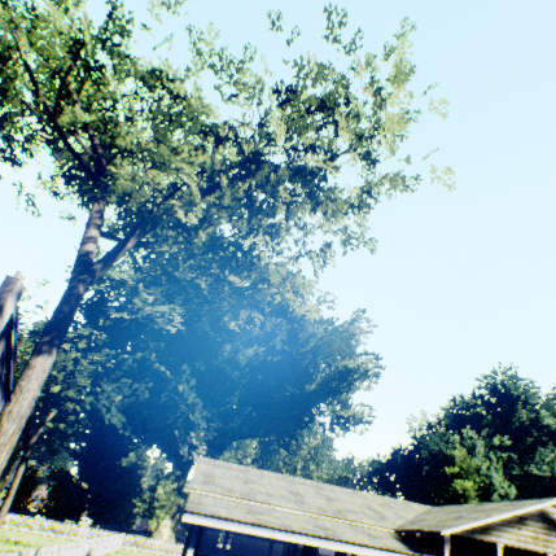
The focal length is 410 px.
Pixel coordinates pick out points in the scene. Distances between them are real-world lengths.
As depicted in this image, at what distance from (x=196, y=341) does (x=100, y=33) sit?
116ft

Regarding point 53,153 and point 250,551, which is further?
point 250,551

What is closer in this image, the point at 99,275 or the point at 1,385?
the point at 99,275

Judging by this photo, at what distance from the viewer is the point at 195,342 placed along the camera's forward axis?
46.3m

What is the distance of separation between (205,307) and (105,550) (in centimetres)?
2543

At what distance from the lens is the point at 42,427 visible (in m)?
38.6

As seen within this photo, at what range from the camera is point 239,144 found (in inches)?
586

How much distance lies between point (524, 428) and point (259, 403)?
36720mm

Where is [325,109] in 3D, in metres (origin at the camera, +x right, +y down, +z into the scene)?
(1.77, -5.80, 15.36)

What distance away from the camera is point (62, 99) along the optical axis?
54.8ft

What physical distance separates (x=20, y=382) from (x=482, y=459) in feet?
161

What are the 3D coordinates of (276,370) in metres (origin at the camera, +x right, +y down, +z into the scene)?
(-0.02, 11.74, 51.19)

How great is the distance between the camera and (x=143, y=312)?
42.6m

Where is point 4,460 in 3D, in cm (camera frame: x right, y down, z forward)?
(-600, 408, 924)

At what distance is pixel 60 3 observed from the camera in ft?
46.7

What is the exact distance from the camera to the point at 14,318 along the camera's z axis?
22.3 meters

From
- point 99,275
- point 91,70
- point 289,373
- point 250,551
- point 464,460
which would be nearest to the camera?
point 99,275

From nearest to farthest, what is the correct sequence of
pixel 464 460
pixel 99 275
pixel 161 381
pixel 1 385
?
pixel 99 275, pixel 1 385, pixel 464 460, pixel 161 381

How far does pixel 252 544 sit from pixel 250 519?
48.5ft

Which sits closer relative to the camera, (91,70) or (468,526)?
(91,70)

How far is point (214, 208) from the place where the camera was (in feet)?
38.1

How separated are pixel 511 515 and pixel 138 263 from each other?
4275cm

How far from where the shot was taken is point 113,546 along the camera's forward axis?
32.6 m
